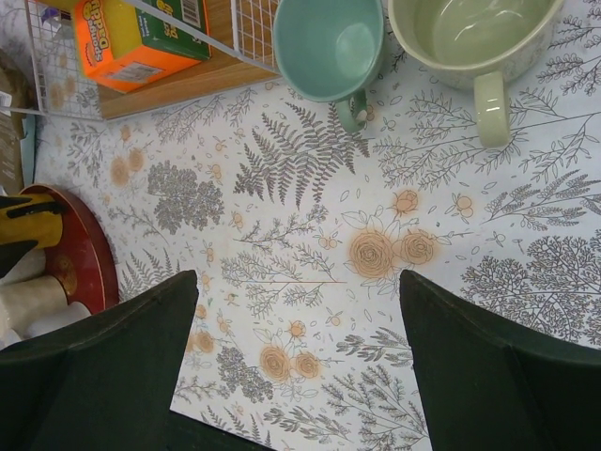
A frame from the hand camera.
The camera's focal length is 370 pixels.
**Which direction, right or left, would a robot push the teal cup to get it to the handle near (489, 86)?**
right

**Answer farther or closer: relative to the camera, which way must the teal cup move to reach the handle?**
closer

